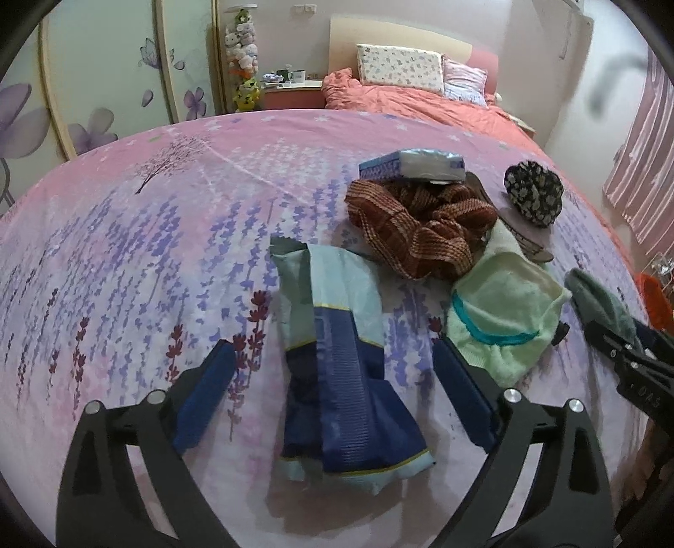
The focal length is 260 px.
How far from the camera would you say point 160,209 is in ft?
0.582

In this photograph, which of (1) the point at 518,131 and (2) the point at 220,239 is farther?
(1) the point at 518,131

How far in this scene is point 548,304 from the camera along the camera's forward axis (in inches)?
4.13

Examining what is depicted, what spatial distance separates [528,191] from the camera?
0.172 meters

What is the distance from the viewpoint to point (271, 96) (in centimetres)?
147.5

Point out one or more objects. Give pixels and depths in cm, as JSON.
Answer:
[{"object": "red-brown plaid cloth", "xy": [421, 227], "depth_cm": 13.0}, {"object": "tissue pack", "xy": [413, 164], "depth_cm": 13.5}, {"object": "pale green sock", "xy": [500, 312], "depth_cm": 11.7}, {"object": "purple flowered bedspread", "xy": [125, 252], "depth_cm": 14.8}]

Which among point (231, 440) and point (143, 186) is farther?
point (143, 186)

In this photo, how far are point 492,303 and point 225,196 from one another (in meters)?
0.200

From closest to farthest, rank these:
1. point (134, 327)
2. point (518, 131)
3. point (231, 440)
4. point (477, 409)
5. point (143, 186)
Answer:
point (477, 409), point (231, 440), point (134, 327), point (143, 186), point (518, 131)

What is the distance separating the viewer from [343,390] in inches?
2.87

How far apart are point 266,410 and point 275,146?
24.2 cm

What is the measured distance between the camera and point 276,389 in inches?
4.18

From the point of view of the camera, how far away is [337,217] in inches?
6.88

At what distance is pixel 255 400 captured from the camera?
0.102 metres

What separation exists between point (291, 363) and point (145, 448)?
0.236 feet

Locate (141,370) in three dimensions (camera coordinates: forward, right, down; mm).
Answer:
(102, -102, 50)

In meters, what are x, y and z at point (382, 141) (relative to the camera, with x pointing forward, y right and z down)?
(0.260, 0.052, -0.149)

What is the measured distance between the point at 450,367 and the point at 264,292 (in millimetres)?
99
